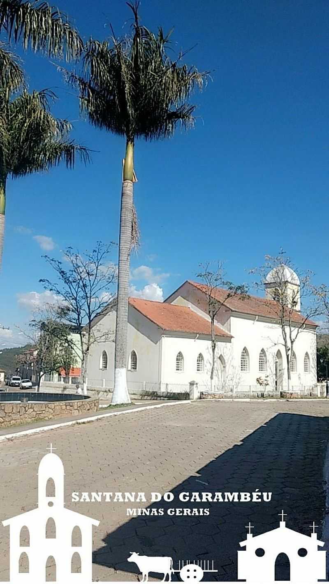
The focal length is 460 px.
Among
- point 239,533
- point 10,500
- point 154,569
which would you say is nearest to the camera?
point 154,569

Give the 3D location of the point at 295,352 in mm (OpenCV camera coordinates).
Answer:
(12858, 5995, 44719)

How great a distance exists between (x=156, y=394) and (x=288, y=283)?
50.1ft

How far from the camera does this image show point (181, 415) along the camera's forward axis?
16.0 m

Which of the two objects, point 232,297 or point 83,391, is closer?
point 83,391

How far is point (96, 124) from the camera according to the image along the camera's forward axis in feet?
61.6

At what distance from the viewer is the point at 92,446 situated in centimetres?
952

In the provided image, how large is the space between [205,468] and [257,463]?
3.57ft

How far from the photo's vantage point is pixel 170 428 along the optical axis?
12.5m

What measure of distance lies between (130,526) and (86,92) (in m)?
17.0

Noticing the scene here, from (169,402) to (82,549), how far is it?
17896mm

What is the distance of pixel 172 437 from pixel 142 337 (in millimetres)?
22896

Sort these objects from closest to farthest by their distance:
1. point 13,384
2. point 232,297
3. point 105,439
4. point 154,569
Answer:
point 154,569 → point 105,439 → point 232,297 → point 13,384

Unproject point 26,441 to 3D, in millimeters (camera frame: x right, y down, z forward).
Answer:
(-3088, 3356, 10227)

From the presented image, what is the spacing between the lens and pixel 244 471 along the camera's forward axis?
7.25m

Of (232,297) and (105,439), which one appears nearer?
(105,439)

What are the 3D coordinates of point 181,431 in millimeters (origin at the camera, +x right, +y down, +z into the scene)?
(451, 3612, 11750)

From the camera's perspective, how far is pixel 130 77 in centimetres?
1716

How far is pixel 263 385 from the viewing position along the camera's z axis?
38.2 m

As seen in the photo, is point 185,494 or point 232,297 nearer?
point 185,494

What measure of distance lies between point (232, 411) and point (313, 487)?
11.7m

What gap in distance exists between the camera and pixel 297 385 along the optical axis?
143ft

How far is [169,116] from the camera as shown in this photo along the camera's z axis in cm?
1833
